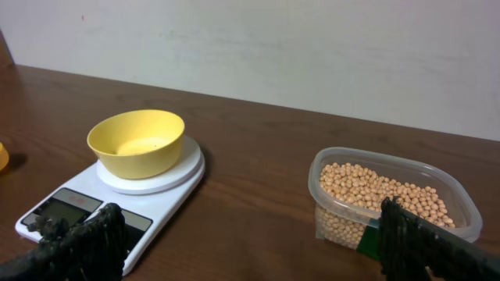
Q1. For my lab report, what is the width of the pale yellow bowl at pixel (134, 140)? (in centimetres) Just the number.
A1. 11.0

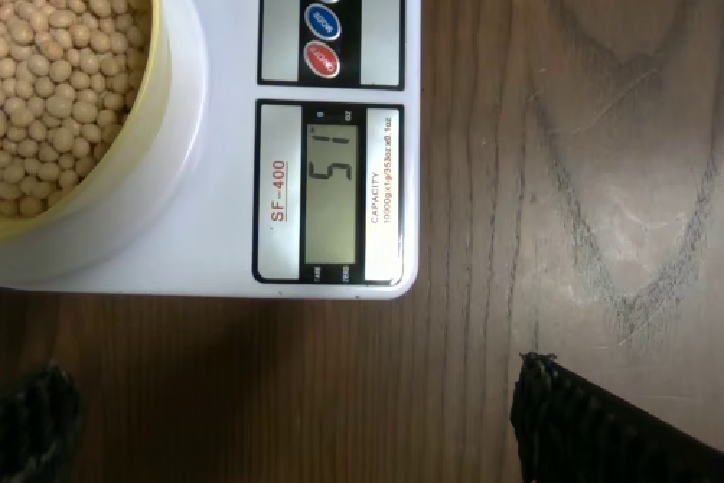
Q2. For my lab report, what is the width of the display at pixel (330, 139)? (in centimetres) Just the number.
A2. 1.8

